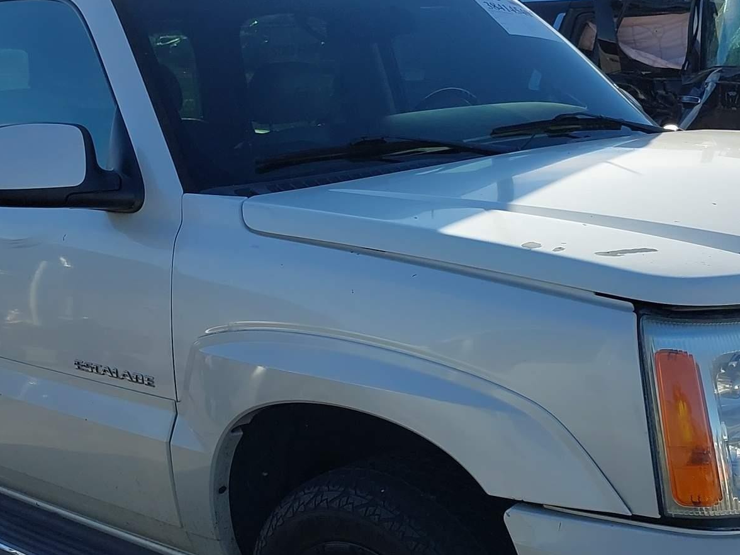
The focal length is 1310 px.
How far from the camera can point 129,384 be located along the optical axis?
10.1 feet

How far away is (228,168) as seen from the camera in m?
3.04

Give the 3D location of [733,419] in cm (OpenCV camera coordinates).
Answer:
(61, 24, 215)

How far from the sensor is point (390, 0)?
378 centimetres

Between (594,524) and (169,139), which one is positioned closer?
(594,524)

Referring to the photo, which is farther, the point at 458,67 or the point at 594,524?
the point at 458,67

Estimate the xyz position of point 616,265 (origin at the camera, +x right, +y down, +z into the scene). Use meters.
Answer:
(0.42, -0.02, 2.22)

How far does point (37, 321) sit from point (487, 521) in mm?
1406

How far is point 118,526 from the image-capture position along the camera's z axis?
336cm

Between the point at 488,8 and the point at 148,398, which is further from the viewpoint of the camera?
the point at 488,8

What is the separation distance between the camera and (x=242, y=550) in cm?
303

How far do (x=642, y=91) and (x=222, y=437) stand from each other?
19.8 ft

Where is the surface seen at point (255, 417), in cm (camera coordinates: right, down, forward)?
(-25, 31, 285)

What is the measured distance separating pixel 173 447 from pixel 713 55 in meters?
5.79

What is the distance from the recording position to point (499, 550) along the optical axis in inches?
94.8

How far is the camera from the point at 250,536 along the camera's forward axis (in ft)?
9.97

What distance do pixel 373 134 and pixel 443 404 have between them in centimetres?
110

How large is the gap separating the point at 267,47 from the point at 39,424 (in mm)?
1126

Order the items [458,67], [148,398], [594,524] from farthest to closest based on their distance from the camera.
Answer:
[458,67] → [148,398] → [594,524]

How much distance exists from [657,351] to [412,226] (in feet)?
1.99

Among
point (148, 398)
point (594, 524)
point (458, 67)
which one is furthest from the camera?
point (458, 67)

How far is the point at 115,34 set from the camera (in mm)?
3225

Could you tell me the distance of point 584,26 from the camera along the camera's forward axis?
8.66m
